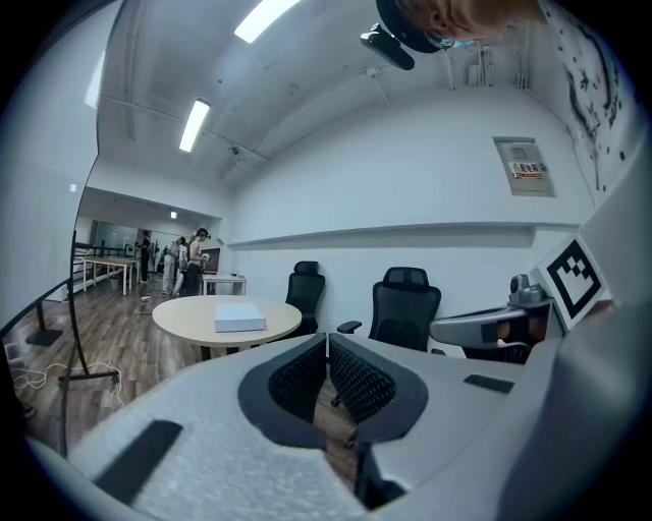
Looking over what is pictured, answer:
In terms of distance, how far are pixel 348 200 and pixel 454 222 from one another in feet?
3.122

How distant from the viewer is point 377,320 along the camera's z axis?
1.145 metres

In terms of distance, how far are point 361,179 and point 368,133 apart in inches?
24.25

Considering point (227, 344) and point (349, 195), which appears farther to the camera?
point (349, 195)

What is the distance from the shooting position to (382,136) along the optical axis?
1298mm

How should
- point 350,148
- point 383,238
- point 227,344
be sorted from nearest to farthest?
point 227,344
point 383,238
point 350,148

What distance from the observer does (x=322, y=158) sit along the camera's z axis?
1762 millimetres

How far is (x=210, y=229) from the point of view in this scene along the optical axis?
3988 mm

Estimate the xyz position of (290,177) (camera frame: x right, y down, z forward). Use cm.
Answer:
(-51.0, -119.8, 209.1)

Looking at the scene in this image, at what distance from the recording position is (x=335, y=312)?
1553 mm

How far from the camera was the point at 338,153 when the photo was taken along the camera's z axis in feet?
5.302

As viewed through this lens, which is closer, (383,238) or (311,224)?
(383,238)

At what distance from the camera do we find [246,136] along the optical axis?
7.105ft

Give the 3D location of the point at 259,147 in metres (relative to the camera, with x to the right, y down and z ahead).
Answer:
(-1.161, -1.963, 2.234)

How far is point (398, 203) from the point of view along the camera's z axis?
1.177 meters

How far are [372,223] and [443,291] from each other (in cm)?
80.6

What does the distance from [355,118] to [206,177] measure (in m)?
3.593
